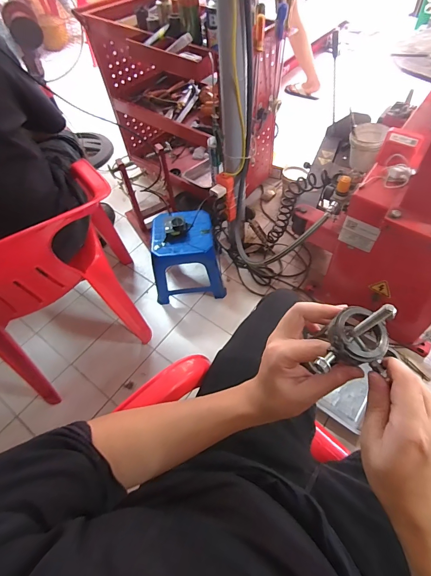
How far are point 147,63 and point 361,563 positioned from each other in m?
1.868

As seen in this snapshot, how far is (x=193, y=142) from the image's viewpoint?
5.683 feet

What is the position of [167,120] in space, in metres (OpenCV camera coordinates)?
(-0.260, -0.927, 1.719)

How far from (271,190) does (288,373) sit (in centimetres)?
148.7

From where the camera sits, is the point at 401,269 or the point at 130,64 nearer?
the point at 401,269

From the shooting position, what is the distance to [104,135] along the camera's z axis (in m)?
1.962

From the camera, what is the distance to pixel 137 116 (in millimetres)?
1648

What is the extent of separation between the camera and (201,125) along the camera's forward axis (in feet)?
4.376

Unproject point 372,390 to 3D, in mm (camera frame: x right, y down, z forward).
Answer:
(135, 86, 269)

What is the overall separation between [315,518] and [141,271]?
1.132 meters

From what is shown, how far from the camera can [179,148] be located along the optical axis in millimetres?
1744

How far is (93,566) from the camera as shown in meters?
0.220

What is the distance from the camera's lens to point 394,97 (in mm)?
2067

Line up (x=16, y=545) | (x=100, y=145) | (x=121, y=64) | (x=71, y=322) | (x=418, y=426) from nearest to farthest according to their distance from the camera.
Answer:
(x=16, y=545)
(x=418, y=426)
(x=71, y=322)
(x=121, y=64)
(x=100, y=145)

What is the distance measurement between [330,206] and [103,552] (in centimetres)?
85.2

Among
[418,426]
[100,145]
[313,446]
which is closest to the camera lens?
[418,426]

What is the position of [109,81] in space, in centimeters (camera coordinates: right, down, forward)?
(-48.1, -95.2, 144.1)

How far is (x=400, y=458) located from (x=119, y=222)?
62.33 inches

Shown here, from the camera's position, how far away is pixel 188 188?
62.68 inches

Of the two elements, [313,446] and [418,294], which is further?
[418,294]

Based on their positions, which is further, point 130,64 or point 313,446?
point 130,64

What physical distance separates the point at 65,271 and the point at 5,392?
2.207 ft

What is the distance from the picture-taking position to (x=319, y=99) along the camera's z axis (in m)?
2.184
